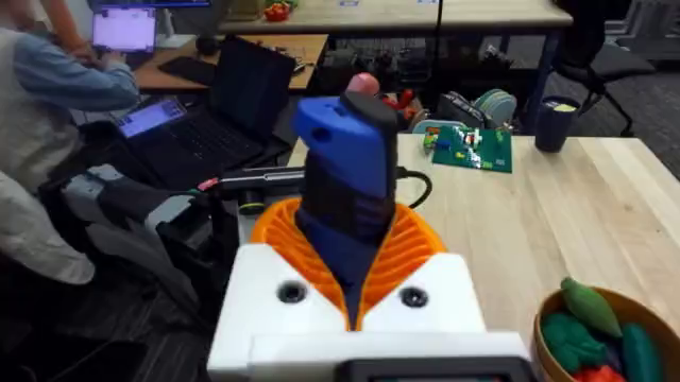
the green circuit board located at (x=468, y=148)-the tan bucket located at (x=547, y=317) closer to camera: the tan bucket
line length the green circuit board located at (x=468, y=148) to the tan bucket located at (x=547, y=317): 50.1 centimeters
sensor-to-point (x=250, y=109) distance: 95.9 centimeters
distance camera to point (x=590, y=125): 251.1 centimeters
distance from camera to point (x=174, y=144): 95.6 centimeters
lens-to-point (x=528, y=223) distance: 68.0 centimeters
